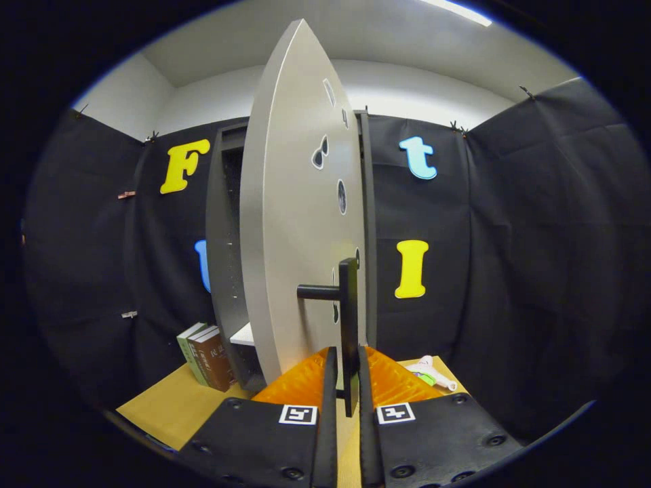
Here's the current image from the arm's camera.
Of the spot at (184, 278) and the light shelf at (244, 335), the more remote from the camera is the spot at (184, 278).
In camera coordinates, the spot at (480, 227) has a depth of 84.9 cm.
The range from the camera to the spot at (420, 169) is 88.4 cm.
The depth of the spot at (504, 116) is 54.2 cm.
